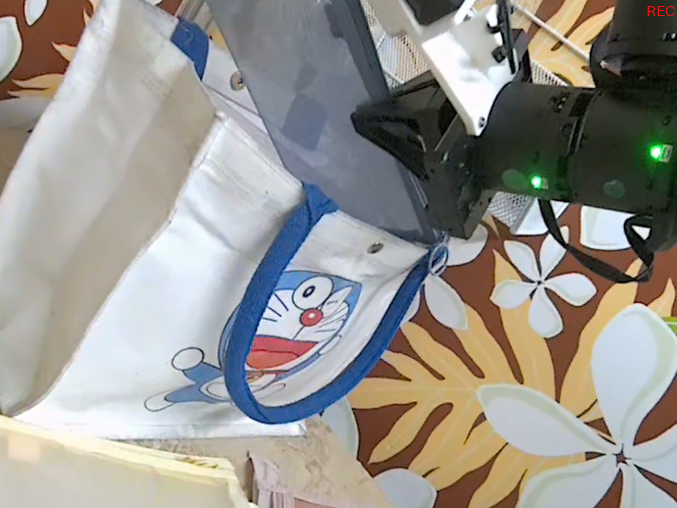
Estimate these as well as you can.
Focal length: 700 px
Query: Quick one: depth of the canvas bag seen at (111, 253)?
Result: 43.0 centimetres
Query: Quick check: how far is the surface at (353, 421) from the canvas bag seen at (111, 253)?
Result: 43.9 centimetres
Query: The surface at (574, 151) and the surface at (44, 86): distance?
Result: 61.1 centimetres
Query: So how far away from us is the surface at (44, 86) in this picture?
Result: 77.4 centimetres
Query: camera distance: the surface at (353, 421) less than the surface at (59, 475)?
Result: no
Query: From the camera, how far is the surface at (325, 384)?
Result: 56.6 centimetres
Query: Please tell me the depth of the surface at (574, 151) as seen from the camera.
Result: 37.0 centimetres
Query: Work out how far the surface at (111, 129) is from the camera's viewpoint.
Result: 45.2 centimetres
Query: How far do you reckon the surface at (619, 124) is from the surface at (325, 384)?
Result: 30.0 centimetres
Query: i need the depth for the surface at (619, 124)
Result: 36.0 centimetres
